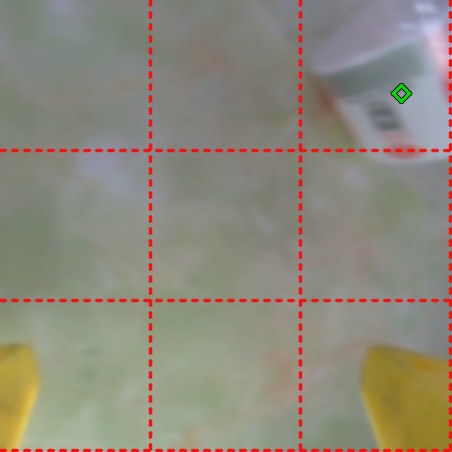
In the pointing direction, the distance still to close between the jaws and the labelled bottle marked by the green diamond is 0.064 meters.
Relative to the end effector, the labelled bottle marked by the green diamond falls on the right.
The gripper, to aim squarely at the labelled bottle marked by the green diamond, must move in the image up.
